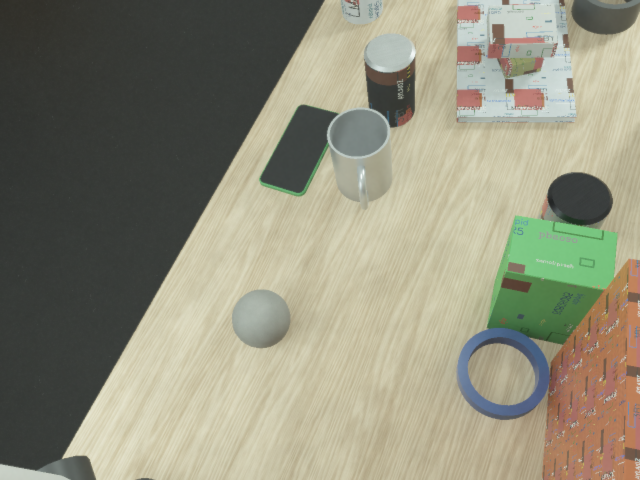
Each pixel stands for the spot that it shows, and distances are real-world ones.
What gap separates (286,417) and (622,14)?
72.1 cm

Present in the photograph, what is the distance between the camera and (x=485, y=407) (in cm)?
64.4

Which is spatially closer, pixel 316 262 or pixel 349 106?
pixel 316 262

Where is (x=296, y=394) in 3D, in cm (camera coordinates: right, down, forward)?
(-2.8, 18.2, 70.3)

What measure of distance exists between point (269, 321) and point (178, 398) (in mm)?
154

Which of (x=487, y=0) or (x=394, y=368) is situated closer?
(x=394, y=368)

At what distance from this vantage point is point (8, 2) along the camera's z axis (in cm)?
223.4

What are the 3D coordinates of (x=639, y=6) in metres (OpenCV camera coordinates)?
(0.454, -0.332, 0.849)

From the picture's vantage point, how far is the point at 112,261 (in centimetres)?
165.8

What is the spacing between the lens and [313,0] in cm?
201.9

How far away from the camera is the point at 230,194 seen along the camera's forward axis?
844mm

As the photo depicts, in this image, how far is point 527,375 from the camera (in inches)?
26.65

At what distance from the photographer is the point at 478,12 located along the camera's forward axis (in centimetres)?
92.1

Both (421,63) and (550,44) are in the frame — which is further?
(421,63)

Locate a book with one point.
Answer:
(512, 93)

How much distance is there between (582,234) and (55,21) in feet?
6.998

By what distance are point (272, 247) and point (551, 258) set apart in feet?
1.201

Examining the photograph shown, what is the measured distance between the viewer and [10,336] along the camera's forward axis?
159.5 centimetres
